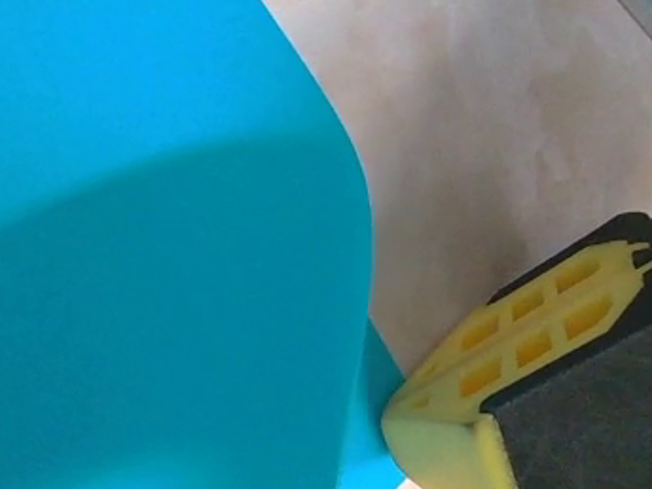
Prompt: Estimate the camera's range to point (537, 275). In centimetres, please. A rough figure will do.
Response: 16 centimetres

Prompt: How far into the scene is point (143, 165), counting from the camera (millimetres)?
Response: 138 millimetres

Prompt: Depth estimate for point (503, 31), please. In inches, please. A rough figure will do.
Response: 7 inches

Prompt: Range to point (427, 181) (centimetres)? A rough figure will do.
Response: 17 centimetres

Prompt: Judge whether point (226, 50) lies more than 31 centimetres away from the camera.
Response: no

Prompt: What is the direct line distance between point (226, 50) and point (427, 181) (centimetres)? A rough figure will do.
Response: 5 centimetres

